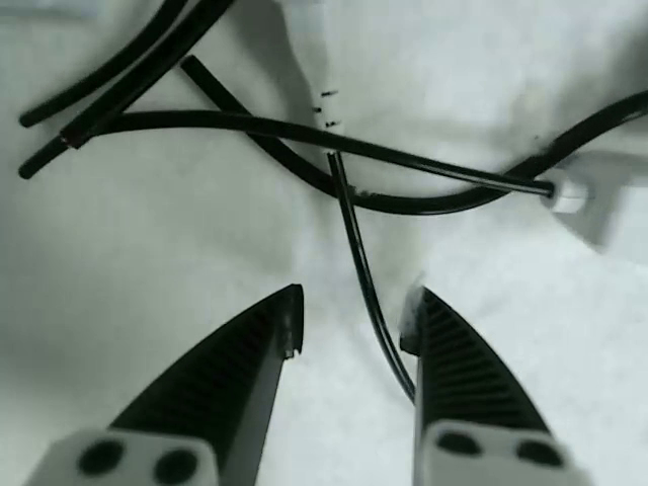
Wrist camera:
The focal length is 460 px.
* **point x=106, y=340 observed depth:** 13.4 cm.
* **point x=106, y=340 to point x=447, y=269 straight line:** 10.1 cm.
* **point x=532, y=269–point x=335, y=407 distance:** 7.2 cm.
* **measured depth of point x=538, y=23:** 10.8 cm.
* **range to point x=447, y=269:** 12.8 cm.
